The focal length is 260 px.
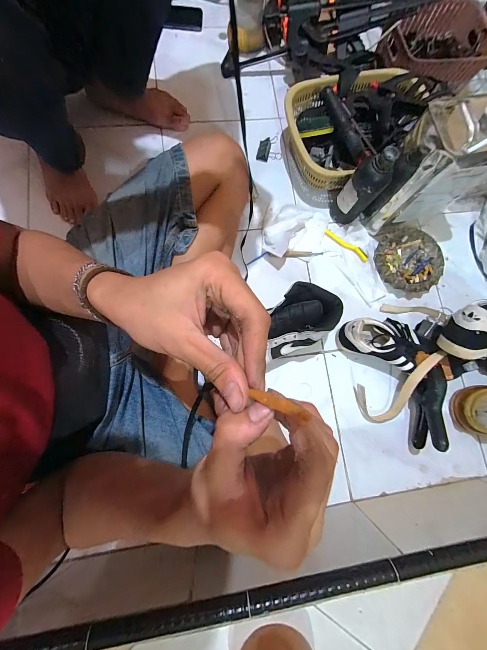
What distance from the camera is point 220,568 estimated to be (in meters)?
0.386

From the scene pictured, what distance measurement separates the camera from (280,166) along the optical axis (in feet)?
2.121

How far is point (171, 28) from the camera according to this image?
2.258ft

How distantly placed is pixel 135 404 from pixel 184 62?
0.854 m

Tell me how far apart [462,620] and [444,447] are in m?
0.214

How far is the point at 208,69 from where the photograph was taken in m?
0.682

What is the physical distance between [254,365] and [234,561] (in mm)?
406

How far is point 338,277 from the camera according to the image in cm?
59.8

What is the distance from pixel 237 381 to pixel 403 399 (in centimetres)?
49.6

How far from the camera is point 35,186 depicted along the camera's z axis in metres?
0.585

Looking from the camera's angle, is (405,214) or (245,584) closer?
(245,584)

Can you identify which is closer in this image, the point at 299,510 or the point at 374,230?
the point at 299,510

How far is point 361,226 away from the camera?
0.599 metres

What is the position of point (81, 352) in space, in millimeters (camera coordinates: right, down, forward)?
(-205, 35, 331)

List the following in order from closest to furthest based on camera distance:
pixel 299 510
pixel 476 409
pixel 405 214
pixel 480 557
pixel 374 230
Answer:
pixel 299 510
pixel 480 557
pixel 476 409
pixel 405 214
pixel 374 230

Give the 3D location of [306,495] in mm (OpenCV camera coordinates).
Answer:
(31, 84, 129)

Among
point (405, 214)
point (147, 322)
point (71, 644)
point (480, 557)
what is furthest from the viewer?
point (405, 214)

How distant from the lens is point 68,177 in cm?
56.9

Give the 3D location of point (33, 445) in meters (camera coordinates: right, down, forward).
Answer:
(-0.205, 0.117, 0.256)

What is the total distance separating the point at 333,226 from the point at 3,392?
2.113 ft

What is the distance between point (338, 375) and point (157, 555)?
0.455 metres

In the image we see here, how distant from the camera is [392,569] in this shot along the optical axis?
35.4 centimetres

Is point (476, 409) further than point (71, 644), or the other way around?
point (476, 409)
